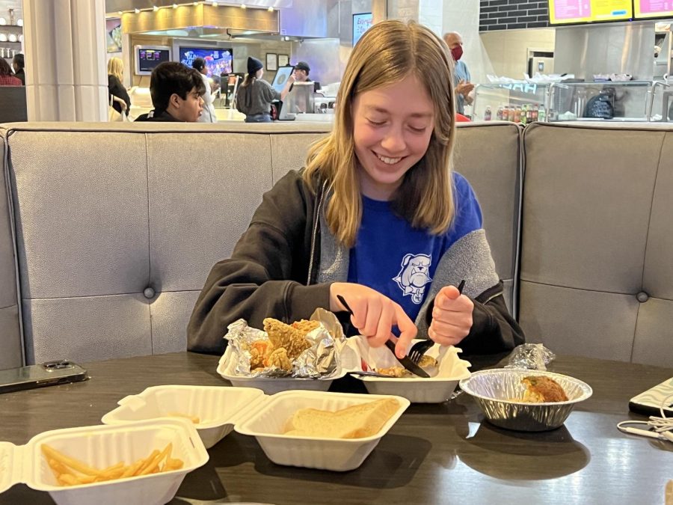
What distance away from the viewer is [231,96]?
25.2 feet

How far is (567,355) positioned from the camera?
50.8 inches

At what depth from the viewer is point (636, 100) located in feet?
14.3

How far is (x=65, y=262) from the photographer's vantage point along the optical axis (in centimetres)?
184

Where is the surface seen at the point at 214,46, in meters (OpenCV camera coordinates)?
(-1.31, -2.22, 8.35)

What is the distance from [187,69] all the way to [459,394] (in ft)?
11.6

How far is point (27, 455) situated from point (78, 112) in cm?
245

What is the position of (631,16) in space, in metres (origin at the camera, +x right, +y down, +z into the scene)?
(2.25, -1.80, 5.93)

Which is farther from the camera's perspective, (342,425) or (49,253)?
(49,253)

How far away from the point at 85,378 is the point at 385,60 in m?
0.77

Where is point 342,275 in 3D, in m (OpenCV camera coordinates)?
(0.01, 0.05, 1.54)

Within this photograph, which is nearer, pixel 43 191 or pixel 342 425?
pixel 342 425

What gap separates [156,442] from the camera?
2.55 feet

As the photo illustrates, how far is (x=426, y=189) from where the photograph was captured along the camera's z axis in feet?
5.07

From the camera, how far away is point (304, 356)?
1013 millimetres

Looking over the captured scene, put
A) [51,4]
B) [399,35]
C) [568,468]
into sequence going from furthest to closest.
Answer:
[51,4] > [399,35] > [568,468]

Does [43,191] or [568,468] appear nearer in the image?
[568,468]

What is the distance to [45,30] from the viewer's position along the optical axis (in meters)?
2.85

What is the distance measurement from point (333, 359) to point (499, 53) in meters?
7.25

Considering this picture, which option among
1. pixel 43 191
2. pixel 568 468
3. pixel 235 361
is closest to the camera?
pixel 568 468

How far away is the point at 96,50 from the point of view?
9.69 ft

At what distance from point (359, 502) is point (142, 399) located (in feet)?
1.08

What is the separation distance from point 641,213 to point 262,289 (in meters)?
1.09
